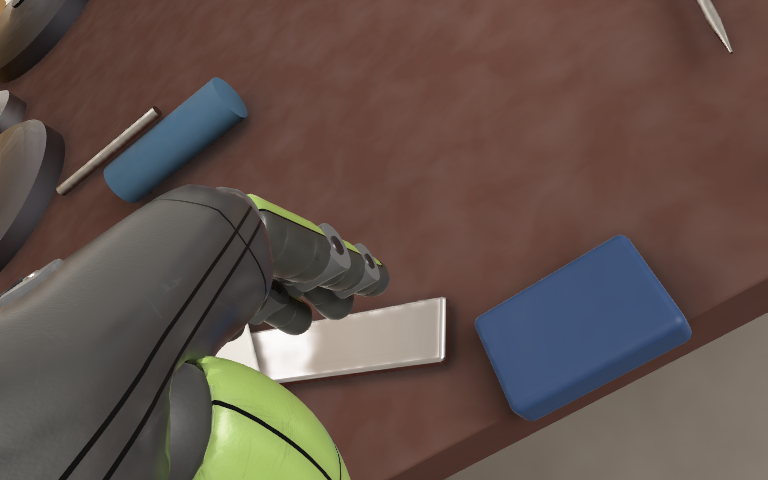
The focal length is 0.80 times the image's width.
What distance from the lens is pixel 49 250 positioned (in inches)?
33.48

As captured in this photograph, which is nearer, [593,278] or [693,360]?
[593,278]

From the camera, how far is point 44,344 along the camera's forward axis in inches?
3.11

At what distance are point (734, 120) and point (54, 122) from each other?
1049 millimetres

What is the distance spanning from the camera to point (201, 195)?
0.430ft

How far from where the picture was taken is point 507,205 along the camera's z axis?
463mm

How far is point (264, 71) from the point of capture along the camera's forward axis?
751mm

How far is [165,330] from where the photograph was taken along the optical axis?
0.095 m

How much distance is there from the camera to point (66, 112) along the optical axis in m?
1.056

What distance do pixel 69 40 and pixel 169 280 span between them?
1.337 meters

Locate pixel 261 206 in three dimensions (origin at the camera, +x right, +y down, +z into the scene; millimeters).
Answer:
(-30, -8, 150)

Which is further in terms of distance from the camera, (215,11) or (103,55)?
(103,55)

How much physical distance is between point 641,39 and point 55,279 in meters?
0.470

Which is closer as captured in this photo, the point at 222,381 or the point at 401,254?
the point at 222,381

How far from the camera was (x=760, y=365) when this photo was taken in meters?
1.030

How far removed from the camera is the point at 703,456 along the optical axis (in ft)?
3.331

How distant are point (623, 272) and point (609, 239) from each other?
1.01 inches

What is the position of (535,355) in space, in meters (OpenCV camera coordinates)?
(0.090, 0.069, 0.365)

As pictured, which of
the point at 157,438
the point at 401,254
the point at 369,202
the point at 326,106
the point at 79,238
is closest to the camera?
the point at 157,438

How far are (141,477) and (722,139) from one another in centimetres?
41.3

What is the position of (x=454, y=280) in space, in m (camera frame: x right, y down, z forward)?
(0.053, 0.030, 0.458)

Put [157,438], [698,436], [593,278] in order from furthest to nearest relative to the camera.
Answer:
[698,436] > [593,278] > [157,438]

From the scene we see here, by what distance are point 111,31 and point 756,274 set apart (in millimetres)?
1119
